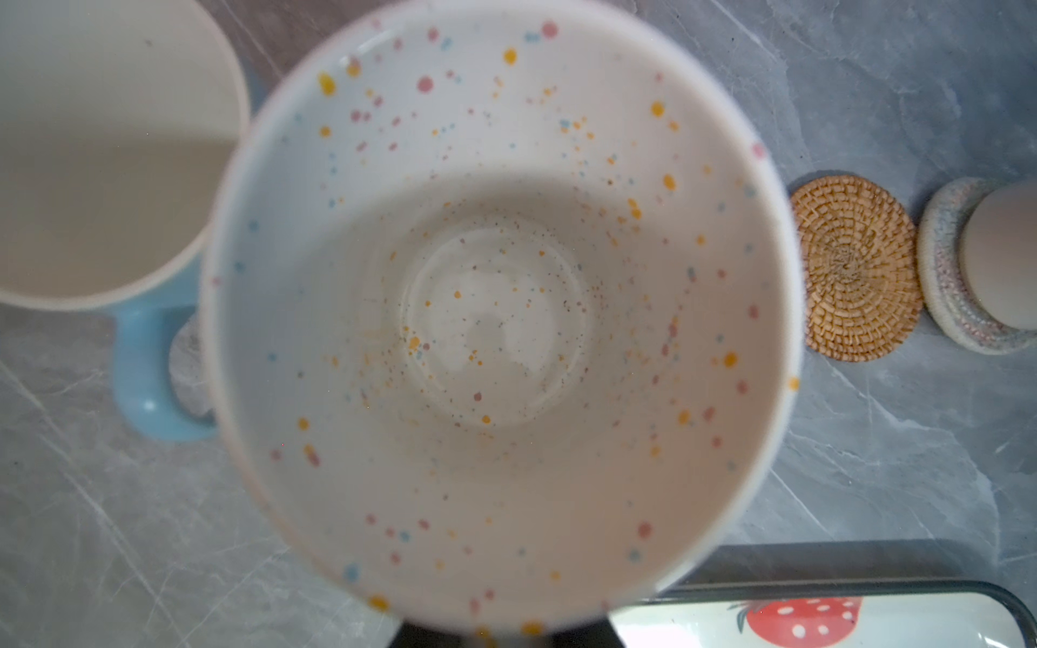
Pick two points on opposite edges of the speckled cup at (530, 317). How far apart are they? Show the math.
Real size: about 8.7 cm
Edges: (201, 317), (802, 317)
Size in pixels = 802 - 201 = 601 px
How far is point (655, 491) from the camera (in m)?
0.065
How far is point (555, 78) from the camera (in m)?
0.063
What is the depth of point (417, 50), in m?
0.057
